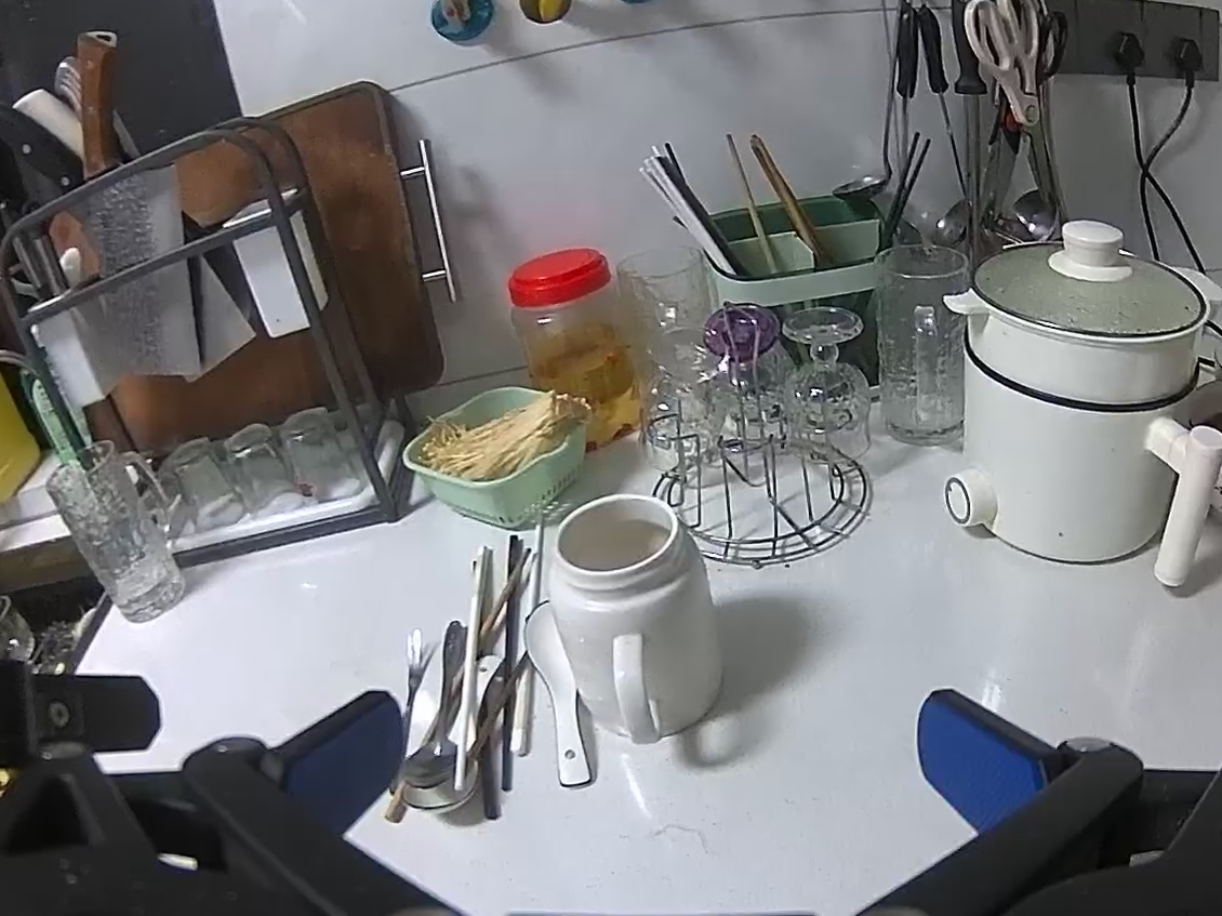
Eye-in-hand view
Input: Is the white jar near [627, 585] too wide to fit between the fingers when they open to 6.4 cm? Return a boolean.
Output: true
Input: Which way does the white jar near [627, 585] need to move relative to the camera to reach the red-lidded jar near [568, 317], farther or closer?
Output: farther
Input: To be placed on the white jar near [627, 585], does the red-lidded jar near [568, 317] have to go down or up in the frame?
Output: down
